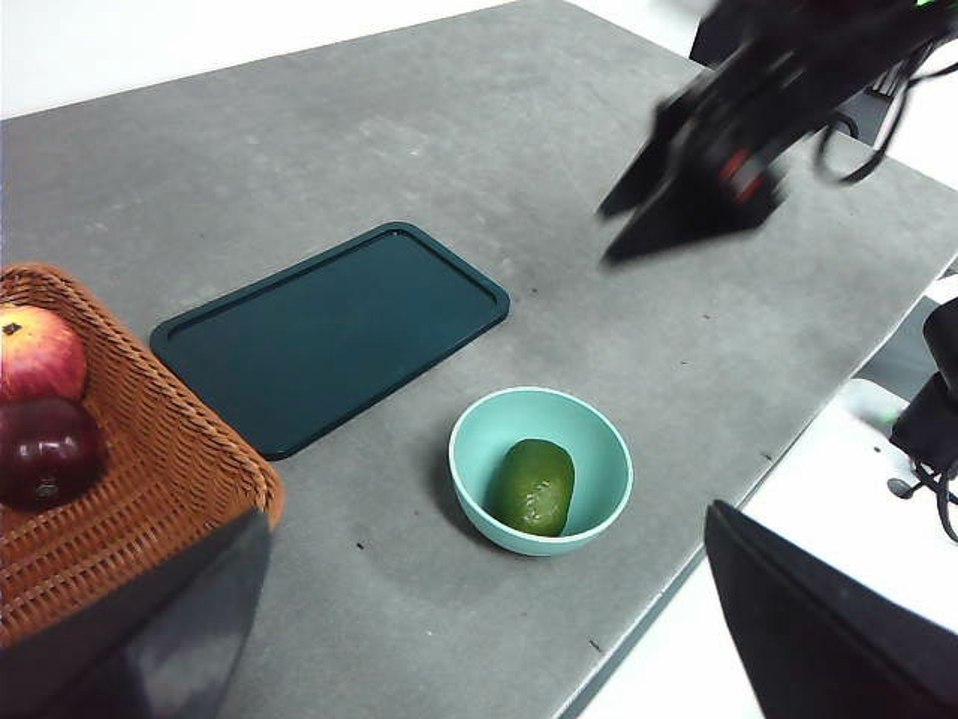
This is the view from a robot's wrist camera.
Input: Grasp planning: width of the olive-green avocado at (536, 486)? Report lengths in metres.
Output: Roughly 0.051 metres.
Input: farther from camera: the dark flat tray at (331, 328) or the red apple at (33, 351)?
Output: The dark flat tray.
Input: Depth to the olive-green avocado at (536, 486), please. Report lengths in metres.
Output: Roughly 0.429 metres.
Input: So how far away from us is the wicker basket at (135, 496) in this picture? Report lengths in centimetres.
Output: Roughly 42.6 centimetres.
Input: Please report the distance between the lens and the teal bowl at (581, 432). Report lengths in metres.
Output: Roughly 0.477 metres.
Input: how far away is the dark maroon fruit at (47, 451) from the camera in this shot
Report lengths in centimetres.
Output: Roughly 38.5 centimetres.
